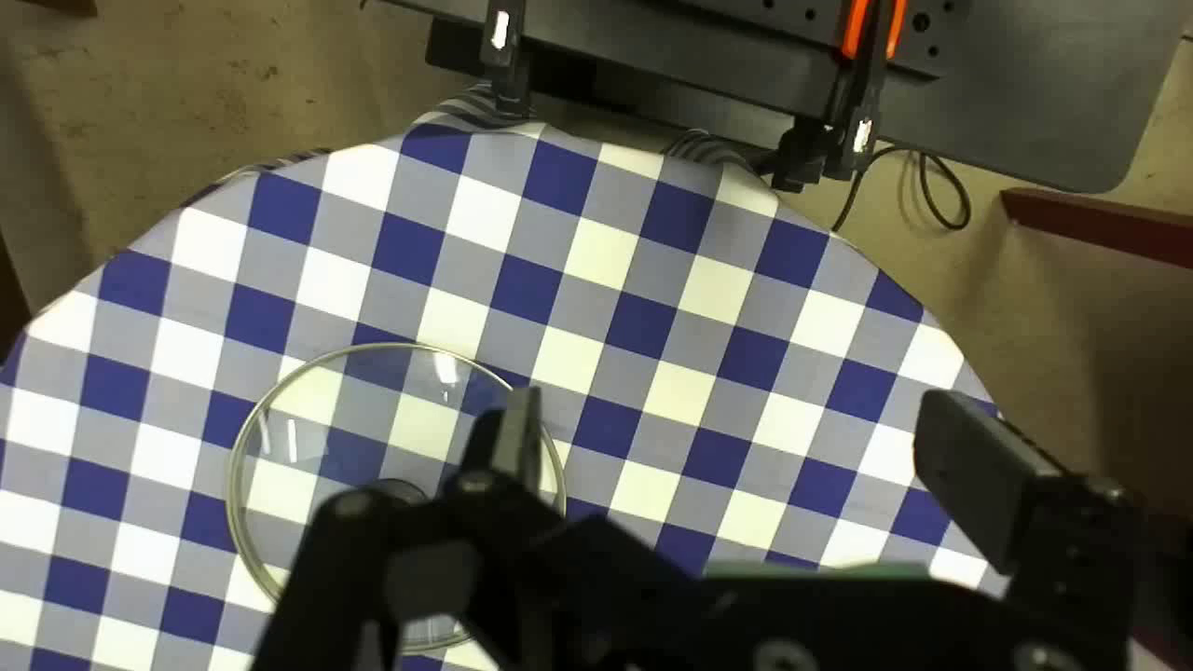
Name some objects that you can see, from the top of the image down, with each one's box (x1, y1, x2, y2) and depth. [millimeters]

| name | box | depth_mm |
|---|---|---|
| blue checkered tablecloth | [0, 92, 1002, 670] | 502 |
| glass pot lid | [226, 343, 566, 653] | 502 |

